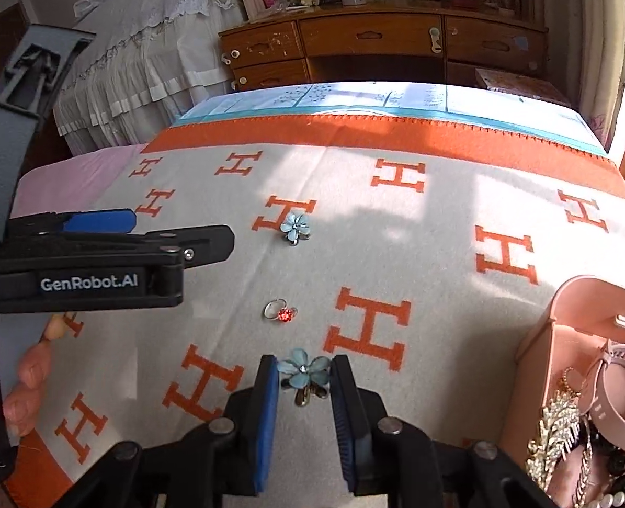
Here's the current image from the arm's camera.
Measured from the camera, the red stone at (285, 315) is 19.4 centimeters away.
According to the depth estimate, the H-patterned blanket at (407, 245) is 21.5 centimeters from the camera.
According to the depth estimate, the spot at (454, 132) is 30.5 centimeters from the camera.
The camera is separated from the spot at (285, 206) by 26.8 centimeters.
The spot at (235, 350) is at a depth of 18.7 centimeters.
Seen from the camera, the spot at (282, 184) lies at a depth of 29.2 centimeters.
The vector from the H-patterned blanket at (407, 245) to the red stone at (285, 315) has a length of 9.6 centimeters.
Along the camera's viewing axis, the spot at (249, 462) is 6.5 centimeters out.
